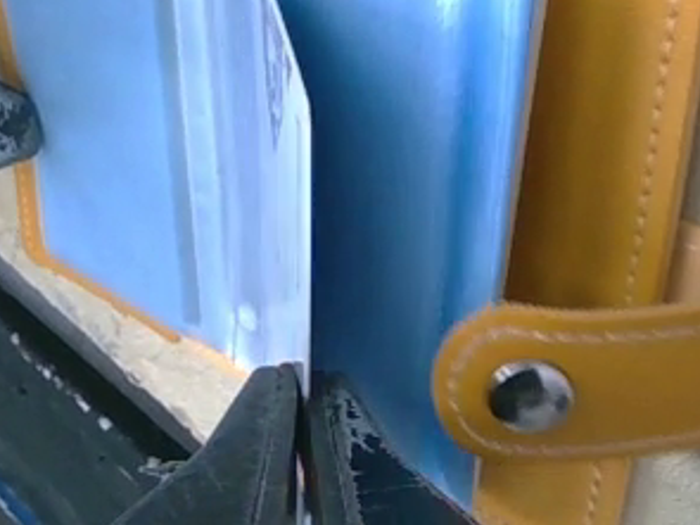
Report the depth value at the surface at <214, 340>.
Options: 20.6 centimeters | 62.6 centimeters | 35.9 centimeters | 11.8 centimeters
20.6 centimeters

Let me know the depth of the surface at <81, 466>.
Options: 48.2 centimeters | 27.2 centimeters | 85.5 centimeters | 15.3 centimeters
27.2 centimeters

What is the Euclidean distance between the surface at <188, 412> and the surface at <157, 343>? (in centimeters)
1.7 centimeters.

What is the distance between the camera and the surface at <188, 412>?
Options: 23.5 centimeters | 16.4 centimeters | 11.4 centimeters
23.5 centimeters

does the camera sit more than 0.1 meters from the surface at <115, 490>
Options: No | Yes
Yes

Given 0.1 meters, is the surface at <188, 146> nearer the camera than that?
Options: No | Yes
No

